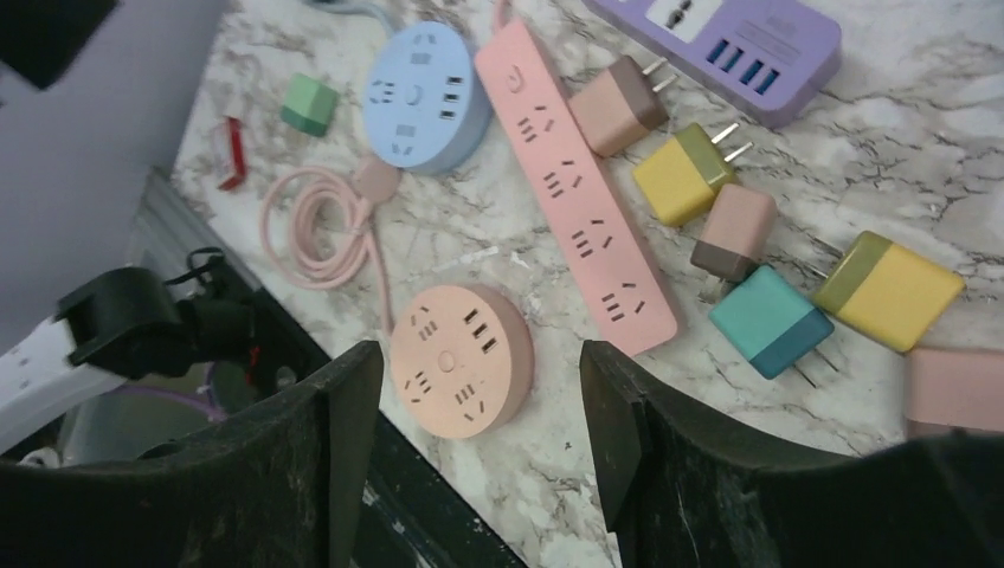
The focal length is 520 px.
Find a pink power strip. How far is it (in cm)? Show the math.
Pixel: (636, 312)
Edge pixels: (540, 204), (607, 171)
Span in the image = sqrt((607 - 540)^2 + (204 - 171)^2) = 75 px
Physical span: about 4.6 cm
Depth = focal length * physical span / span in the image = 520 * 4.6 / 75 = 31.9 cm
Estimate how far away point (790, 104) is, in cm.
25.5
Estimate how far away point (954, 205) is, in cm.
23.9
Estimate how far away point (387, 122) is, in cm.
39.5
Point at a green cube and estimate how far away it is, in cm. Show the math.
Pixel: (311, 97)
Edge pixels: (299, 129), (318, 82)
Span in the image = sqrt((318 - 299)^2 + (129 - 82)^2) = 51 px
Physical span: about 4.5 cm
Depth = focal length * physical span / span in the image = 520 * 4.5 / 51 = 45.9 cm
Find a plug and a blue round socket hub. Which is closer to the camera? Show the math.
Plug: pixel (618, 109), depth: about 30.0 cm
Blue round socket hub: pixel (426, 107), depth: about 37.5 cm
Comparison: 30.0 < 37.5
Answer: plug
